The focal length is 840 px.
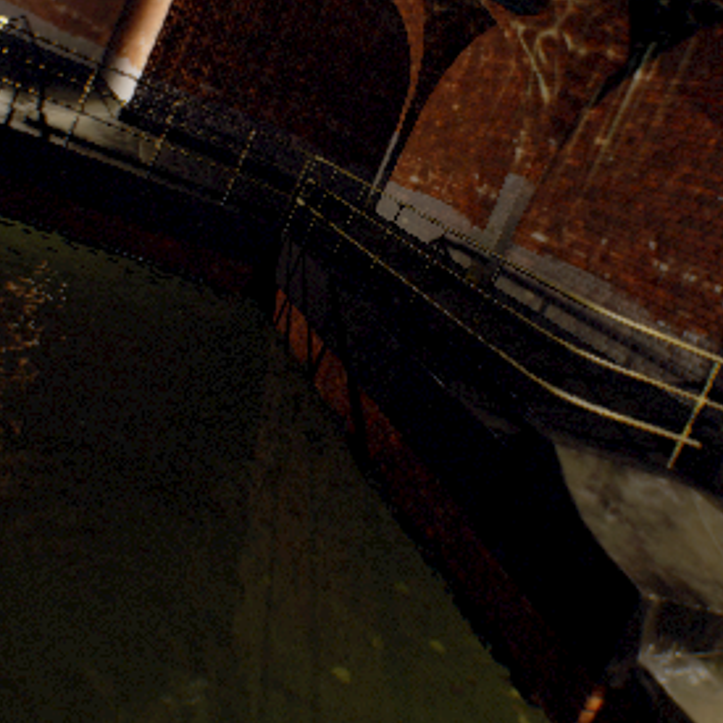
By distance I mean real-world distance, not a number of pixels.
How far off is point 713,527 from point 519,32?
7332 mm

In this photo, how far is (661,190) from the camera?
9.49m

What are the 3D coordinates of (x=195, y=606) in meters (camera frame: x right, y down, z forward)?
(-2.12, 2.98, 11.52)

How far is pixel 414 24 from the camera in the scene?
14490 mm

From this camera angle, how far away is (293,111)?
14883 mm

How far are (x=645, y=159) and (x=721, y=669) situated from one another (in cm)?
599

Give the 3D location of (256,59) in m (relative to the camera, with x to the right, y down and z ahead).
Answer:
(-1.88, -5.44, 14.28)

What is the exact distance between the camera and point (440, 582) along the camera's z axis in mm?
7518

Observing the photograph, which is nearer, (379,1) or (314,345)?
(314,345)

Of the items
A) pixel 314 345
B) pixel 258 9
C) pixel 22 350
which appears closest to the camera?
pixel 314 345

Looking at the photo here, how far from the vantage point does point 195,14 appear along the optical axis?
44.7 feet

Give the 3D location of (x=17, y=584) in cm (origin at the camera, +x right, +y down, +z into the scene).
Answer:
(-436, 269, 1130)

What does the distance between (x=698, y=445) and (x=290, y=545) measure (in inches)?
184

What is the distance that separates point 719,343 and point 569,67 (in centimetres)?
437

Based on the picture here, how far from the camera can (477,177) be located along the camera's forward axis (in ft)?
42.8

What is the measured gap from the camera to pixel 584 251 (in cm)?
1040

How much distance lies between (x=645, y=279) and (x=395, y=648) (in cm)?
466

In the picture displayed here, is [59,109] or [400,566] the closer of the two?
[400,566]

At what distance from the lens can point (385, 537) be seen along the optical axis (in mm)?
8434

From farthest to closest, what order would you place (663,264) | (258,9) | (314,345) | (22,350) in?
1. (258,9)
2. (22,350)
3. (314,345)
4. (663,264)

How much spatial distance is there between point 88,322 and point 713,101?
9.24 metres

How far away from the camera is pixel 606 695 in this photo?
5937mm
